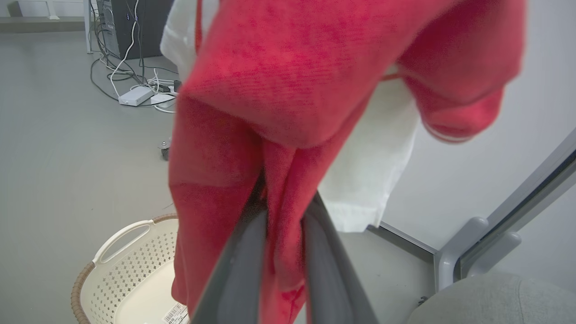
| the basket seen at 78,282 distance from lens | 34.6 centimetres. |
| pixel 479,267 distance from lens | 58.3 centimetres. |
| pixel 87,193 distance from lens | 64.1 centimetres. |
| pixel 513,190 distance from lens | 48.4 centimetres. |
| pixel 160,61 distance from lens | 163.3 centimetres. |
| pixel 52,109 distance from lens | 92.9 centimetres. |
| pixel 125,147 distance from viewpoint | 83.0 centimetres. |
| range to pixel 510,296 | 28.1 centimetres. |
